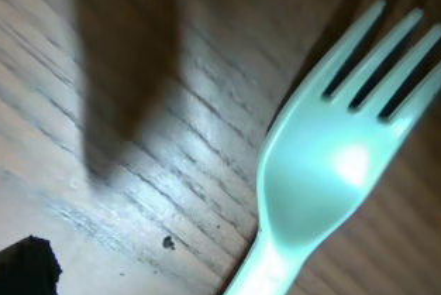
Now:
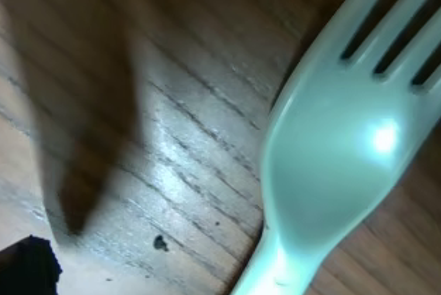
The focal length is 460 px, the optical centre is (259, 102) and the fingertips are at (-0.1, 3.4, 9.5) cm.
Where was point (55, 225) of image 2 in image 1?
[80, 224]
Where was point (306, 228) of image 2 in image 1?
[292, 233]
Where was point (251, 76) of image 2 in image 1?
[251, 105]
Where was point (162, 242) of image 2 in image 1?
[170, 241]
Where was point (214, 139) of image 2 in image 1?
[219, 155]
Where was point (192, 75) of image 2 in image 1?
[202, 102]
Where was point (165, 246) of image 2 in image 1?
[172, 245]
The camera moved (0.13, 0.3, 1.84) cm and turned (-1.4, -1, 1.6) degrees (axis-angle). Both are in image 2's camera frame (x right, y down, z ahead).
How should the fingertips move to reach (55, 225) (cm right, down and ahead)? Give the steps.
In image 1: (80, 224)
Lens distortion: small
Corrected for the turn = (80, 224) rotated by (1.4, 1, -1.6) degrees = (94, 216)
Shift in x = 94 - 55 = 39 px
Pixels from centre = 94 - 259 = -165 px
Depth = (focal length * move right - pixels from centre * move ahead) / shift = (460 * 0.13 - (-165) * 1.84) / 39 = (59.8 - (-303.6)) / 39 = 363.4 / 39 = 9.3 cm
Right of the camera = (x - centre x) * depth / focal length = (55 - 259) * 9.3 / 460 = -4.1 cm
Down from the camera = (y - centre y) * depth / focal length = (225 - 102) * 9.3 / 460 = 2.5 cm
Offset = (right, down, depth) - fingertips = (-4.1, 2.5, 9.3) - (-0.1, 3.4, 9.5) = (-4.0, -0.9, -0.2) cm
Would the fingertips close on that exact spot? maybe
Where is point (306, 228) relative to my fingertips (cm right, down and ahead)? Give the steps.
In image 1: (292, 233)
Lens distortion: small
Corrected for the turn = (292, 233) rotated by (1.4, 1, -1.6) degrees = (303, 220)
Shift in y = 220 - 228 = -8 px, too small to triangulate
Depth by eye: about 8.7 cm
Right of the camera = (x - centre x) * depth / focal length = (306 - 259) * 8.7 / 460 = 0.9 cm
Down from the camera = (y - centre y) * depth / focal length = (228 - 102) * 8.7 / 460 = 2.4 cm
Offset = (right, down, depth) - fingertips = (0.9, 2.4, 8.7) - (-0.1, 3.4, 9.5) = (1.0, -1.0, -0.8) cm
Would the fingertips close on that exact spot? maybe
